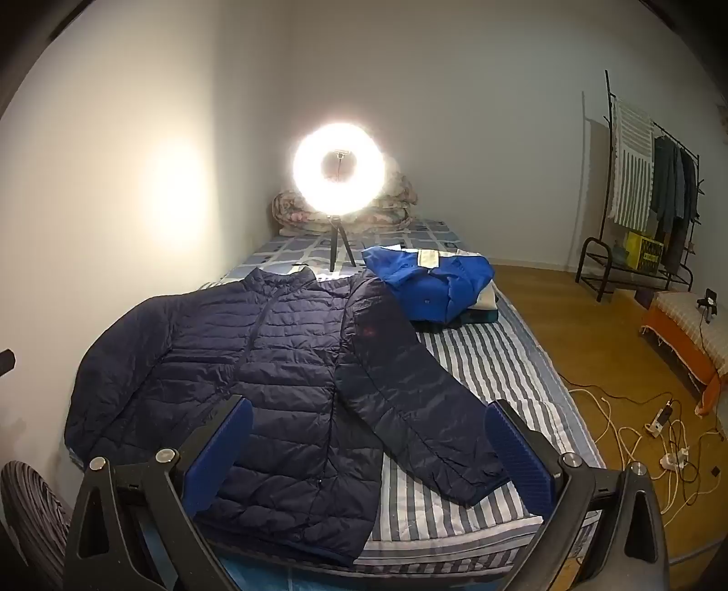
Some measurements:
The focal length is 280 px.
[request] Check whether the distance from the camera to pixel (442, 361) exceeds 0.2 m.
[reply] Yes
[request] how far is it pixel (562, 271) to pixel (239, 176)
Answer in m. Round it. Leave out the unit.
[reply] 2.38
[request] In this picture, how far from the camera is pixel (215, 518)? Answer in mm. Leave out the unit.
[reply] 226
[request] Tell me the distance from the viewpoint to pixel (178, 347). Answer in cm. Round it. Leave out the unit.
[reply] 49
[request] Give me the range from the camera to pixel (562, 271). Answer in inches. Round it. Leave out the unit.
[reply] 75
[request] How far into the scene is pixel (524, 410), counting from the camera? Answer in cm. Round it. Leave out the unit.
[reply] 39
